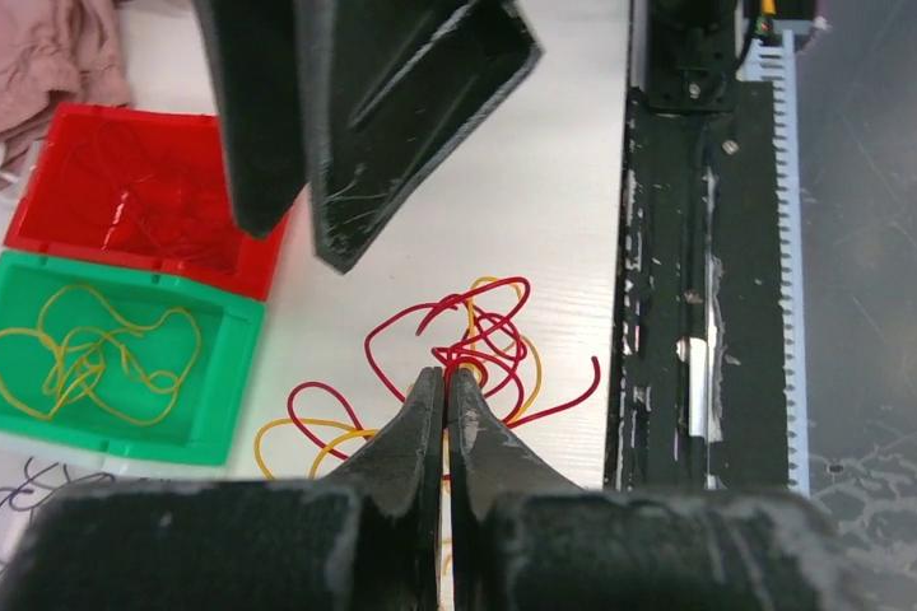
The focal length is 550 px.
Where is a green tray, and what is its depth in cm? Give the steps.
Location: (214, 393)
Opposite edges: (83, 447), (122, 269)
Size in pixels = √((122 - 83)² + (447 - 269)²) = 182 px
Physical size ≈ 11.8 cm
Depth = focal length × physical size / size in pixels = 550 × 11.8 / 182 = 35.7 cm
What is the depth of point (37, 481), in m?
0.42
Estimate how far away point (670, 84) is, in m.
0.44
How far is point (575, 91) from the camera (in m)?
0.46
